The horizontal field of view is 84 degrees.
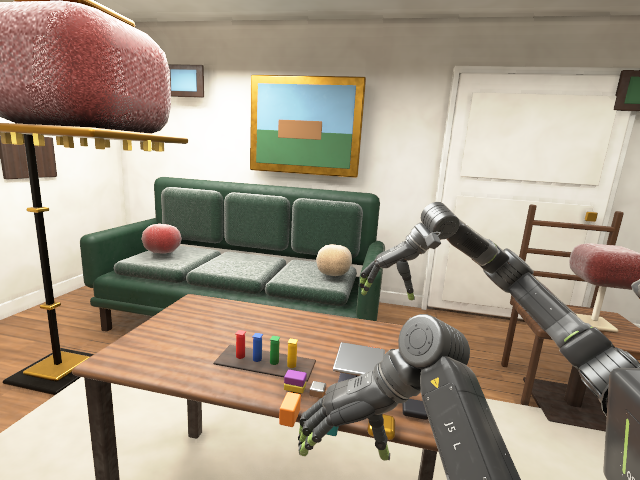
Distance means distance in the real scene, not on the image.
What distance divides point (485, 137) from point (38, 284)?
4.201 meters

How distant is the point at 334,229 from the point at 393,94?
143.3cm

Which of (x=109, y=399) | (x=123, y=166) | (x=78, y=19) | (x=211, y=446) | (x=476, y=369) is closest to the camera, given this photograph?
(x=109, y=399)

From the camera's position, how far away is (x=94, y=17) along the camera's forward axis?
4.892 ft

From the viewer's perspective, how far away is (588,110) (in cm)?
286.7

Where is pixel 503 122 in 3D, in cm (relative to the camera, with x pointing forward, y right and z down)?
(301.2, 156.7, -100.3)

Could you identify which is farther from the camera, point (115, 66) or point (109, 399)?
point (115, 66)

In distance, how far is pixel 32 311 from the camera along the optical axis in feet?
10.030

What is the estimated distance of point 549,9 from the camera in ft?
9.102

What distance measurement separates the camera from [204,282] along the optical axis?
256.8cm

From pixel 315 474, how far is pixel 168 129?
354.3cm

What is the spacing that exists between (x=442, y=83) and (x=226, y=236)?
236.9 cm

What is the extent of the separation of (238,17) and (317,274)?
8.417 feet

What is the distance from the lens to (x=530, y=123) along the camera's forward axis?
9.751 ft

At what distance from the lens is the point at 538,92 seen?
292.9 centimetres

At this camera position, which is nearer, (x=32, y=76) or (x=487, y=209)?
(x=32, y=76)

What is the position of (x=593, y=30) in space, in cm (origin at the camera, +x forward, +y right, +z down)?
(285.8, 221.7, -169.8)

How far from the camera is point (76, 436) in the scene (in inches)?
69.68

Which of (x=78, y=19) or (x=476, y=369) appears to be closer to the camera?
(x=78, y=19)

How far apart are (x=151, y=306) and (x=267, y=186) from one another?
132.3cm

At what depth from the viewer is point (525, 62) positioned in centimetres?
300.3

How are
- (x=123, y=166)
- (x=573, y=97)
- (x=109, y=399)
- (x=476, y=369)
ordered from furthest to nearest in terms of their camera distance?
(x=123, y=166) → (x=573, y=97) → (x=476, y=369) → (x=109, y=399)

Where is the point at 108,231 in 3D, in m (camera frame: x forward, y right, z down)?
(2.802, -1.680, -0.068)
